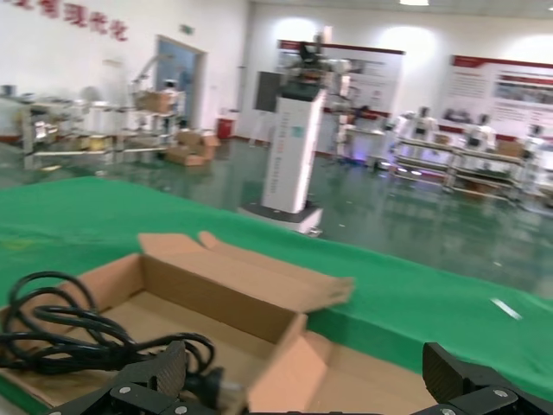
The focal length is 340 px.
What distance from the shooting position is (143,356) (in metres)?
0.312

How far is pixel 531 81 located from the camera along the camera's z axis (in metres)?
5.606

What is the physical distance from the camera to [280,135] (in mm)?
2493

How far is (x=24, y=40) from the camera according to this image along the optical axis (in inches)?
157.83

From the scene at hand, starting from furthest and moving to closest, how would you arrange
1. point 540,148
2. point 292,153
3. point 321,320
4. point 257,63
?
point 257,63 → point 540,148 → point 292,153 → point 321,320

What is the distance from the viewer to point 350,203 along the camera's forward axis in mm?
4176

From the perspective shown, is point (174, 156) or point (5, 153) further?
point (174, 156)

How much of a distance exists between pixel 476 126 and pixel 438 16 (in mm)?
2014

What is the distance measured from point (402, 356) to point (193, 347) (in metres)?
0.250

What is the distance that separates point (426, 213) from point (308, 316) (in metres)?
4.271

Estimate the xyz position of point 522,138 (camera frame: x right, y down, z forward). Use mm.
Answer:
(4231, -1227, 5806)

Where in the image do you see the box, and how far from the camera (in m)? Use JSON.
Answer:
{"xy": [217, 294], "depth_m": 0.426}

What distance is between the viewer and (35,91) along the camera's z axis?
4.217 metres

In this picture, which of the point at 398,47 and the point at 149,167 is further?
the point at 398,47

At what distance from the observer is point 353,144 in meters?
6.374

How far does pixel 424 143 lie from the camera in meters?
5.865

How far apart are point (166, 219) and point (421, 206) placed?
4422mm

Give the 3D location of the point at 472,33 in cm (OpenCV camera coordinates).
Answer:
(331.3, -301.3, 572.0)
